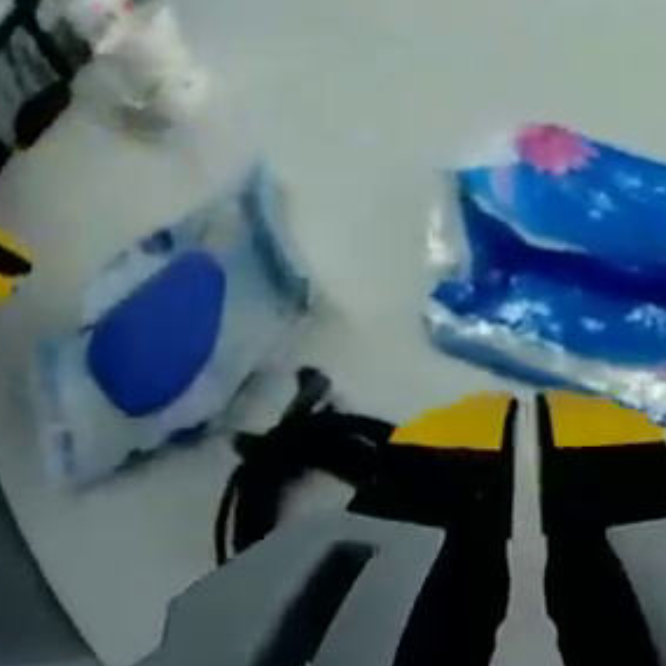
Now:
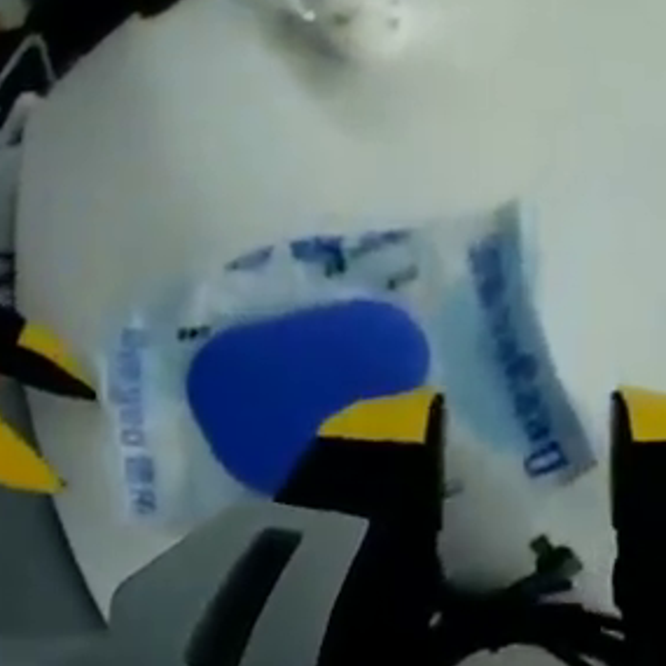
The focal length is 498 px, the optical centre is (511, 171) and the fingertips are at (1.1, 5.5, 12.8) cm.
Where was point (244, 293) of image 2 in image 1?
[115, 286]
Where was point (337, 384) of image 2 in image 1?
[179, 317]
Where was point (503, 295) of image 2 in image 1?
[257, 214]
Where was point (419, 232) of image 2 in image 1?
[209, 200]
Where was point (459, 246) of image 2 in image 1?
[232, 196]
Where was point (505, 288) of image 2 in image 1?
[258, 209]
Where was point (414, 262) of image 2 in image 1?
[207, 218]
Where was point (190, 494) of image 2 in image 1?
[100, 447]
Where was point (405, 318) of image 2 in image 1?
[207, 255]
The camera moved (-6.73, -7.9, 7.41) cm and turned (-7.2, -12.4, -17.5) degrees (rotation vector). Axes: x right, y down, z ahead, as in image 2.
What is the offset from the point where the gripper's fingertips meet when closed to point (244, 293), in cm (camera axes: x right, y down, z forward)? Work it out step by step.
In image 1: (115, 286)
Lens distortion: too large to triangulate
Depth by eye: about 18.6 cm
Right of the camera: about -11.4 cm
Down from the camera: about 5.2 cm
From the fingertips = (right, down, depth) - fingertips = (-11.4, 5.2, 18.6) - (1.1, 5.5, 12.8) = (-12.5, -0.3, 5.8) cm
Is that point where the fingertips would close? no
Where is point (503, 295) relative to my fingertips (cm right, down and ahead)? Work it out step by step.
In image 1: (257, 214)
Lens distortion: noticeable, but triangulation still works here
With the camera's turn undone = (257, 214) rotated by (7.2, 12.4, 17.5) degrees = (387, 94)
Disparity in y = 94 - 295 = -201 px
Pixels from centre = 94 - 171 = -77 px
Depth = (focal length * move down - pixels from centre * move ahead) / disparity = (498 * (-7.9) - (-77) * 7.41) / (-201) = (-3934.2 - (-570.57)) / (-201) = -3363.63 / (-201) = 16.7 cm
Right of the camera = (x - centre x) * depth / focal length = (503 - 511) * 16.7 / 498 = -0.3 cm
Down from the camera = (y - centre y) * depth / focal length = (295 - 171) * 16.7 / 498 = 4.2 cm
From the fingertips = (right, down, depth) - fingertips = (-0.3, 4.2, 16.7) - (1.1, 5.5, 12.8) = (-1.4, -1.3, 3.9) cm
Is that point where the fingertips would close? no
